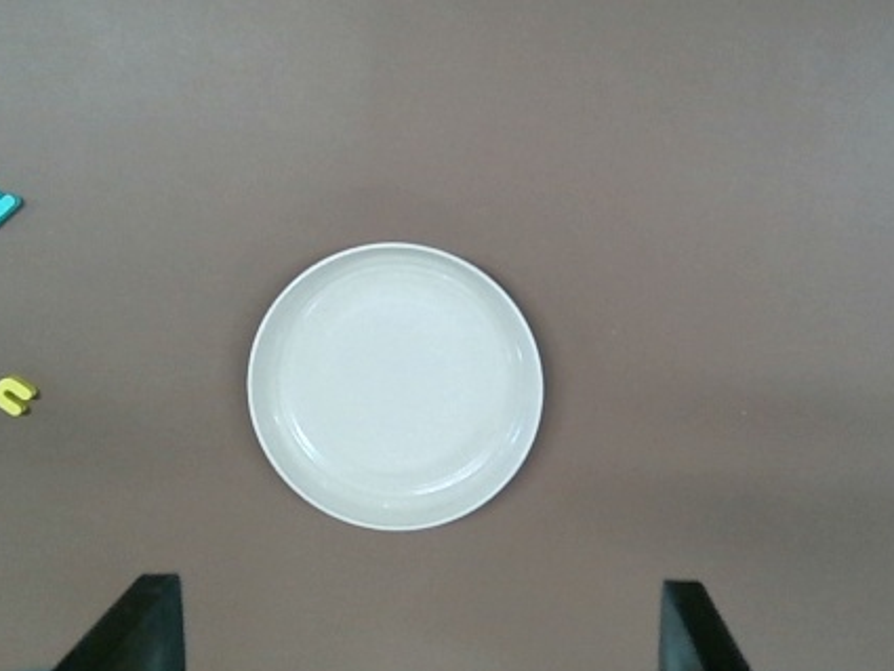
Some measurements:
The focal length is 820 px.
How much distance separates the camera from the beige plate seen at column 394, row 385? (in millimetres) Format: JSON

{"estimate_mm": 564}

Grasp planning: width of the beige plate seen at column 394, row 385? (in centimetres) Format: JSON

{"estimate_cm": 20.0}

